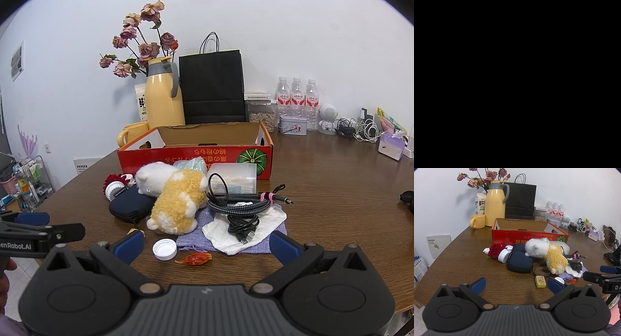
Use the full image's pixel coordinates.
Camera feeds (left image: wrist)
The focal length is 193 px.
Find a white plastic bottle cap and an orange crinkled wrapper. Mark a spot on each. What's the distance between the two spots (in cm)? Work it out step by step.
White plastic bottle cap: at (164, 249), depth: about 22.3 cm
Orange crinkled wrapper: at (196, 258), depth: about 20.5 cm
Difference in the image plane: about 3.9 cm
Depth difference = 22.3 - 20.5 = 1.8 cm
Total distance = sqrt(difference in the image plane^2 + depth difference^2) = sqrt(3.9^2 + 1.8^2) = 4.3 cm
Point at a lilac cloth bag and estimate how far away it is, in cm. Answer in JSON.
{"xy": [273, 224], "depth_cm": 24.3}
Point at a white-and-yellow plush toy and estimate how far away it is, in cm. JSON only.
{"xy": [176, 199], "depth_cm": 23.1}
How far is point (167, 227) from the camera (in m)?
0.23
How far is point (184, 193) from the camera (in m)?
0.24
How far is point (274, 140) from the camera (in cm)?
61.1
